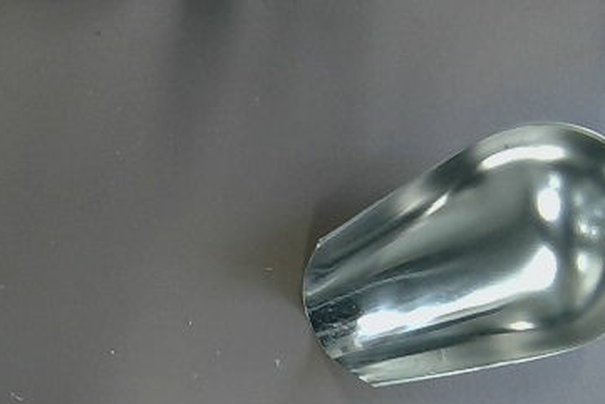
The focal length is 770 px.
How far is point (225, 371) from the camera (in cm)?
35.5
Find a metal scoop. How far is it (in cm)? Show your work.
Position in the image: (486, 250)
Edges: (517, 127), (567, 351)
Apparent size = √((567 − 517)² + (351 − 127)²) = 230 px
Physical size ≈ 9.9 cm
Depth = focal length × physical size ÷ apparent size = 770 × 9.9 ÷ 230 = 33.1 cm
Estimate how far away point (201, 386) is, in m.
0.354
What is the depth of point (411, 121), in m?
0.363
